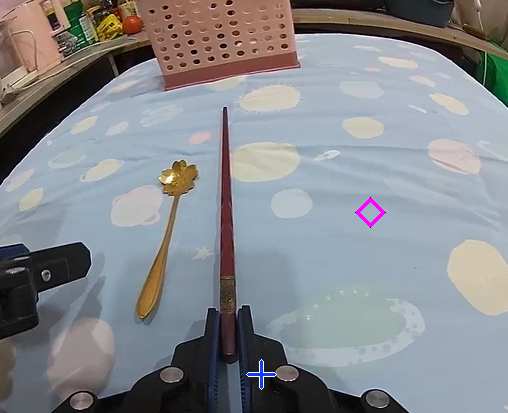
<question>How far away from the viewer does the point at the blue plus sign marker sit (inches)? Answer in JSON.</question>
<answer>{"value_in": 2.8}</answer>
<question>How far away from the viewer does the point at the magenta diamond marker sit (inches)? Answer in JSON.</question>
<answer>{"value_in": 6.3}</answer>
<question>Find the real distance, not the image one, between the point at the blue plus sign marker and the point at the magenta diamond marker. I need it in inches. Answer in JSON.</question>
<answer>{"value_in": 4.6}</answer>
